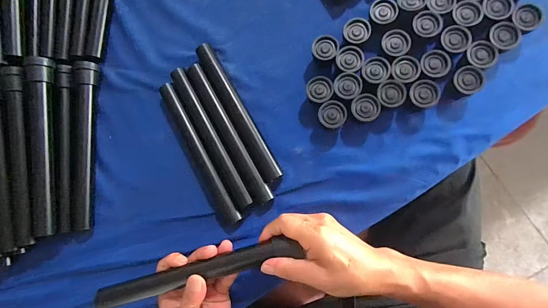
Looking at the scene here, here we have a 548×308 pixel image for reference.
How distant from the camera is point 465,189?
1.478ft

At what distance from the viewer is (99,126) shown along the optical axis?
0.424m

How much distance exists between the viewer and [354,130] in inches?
15.54

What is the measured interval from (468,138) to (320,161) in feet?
0.631

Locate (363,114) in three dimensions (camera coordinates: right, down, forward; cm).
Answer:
(11.3, -5.0, 36.6)

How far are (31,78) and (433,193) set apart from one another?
0.615 m

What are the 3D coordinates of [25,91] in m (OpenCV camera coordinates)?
(-0.348, -0.088, 0.392)

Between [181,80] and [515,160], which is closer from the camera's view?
[181,80]

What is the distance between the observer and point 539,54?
0.376 m

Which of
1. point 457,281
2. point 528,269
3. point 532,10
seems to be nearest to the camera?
point 457,281

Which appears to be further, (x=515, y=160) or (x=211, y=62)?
(x=515, y=160)

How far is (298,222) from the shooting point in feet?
1.011

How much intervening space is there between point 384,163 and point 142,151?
34.8 centimetres

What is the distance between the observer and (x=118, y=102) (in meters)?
0.429

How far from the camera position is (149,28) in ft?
1.457

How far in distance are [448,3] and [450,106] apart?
130 millimetres

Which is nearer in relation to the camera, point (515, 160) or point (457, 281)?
point (457, 281)

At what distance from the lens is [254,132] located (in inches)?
15.46

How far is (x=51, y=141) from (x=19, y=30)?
0.646 ft

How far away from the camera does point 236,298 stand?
404 mm

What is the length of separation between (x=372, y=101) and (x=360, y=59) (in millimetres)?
59

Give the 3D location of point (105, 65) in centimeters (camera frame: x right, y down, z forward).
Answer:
(-26.0, -13.6, 43.6)

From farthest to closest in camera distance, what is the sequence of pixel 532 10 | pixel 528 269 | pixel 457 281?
pixel 528 269 → pixel 532 10 → pixel 457 281
